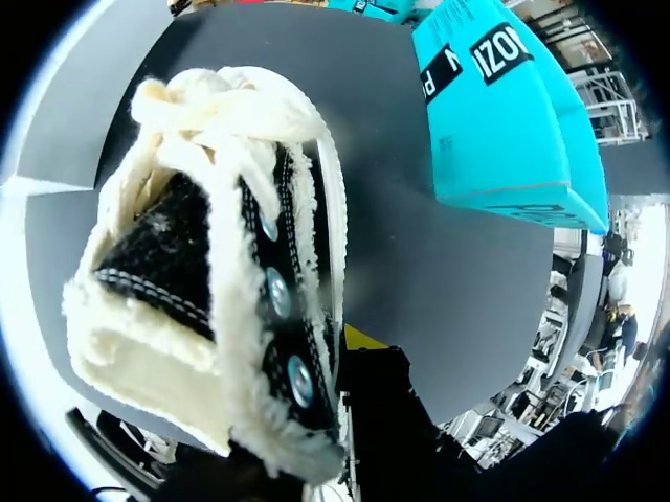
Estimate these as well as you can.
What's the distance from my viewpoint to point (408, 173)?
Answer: 9 inches.
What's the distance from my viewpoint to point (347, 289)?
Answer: 8 inches.
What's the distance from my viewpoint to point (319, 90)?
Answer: 7 inches.
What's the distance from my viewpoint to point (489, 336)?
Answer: 11 inches.
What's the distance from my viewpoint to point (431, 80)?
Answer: 7 inches.
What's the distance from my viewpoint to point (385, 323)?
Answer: 9 inches.
